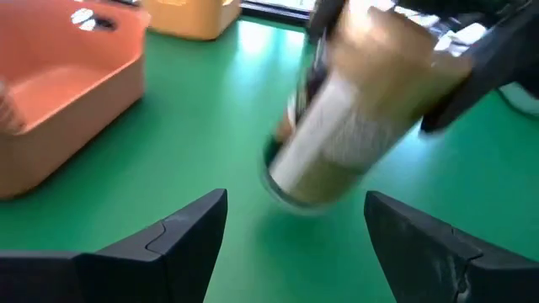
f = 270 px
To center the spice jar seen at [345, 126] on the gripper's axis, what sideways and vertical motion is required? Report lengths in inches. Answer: 0.7 inches right / 1.1 inches up.
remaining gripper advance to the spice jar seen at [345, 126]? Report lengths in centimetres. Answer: Approximately 0.8 centimetres.
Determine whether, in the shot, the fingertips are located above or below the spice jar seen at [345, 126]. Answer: Below.
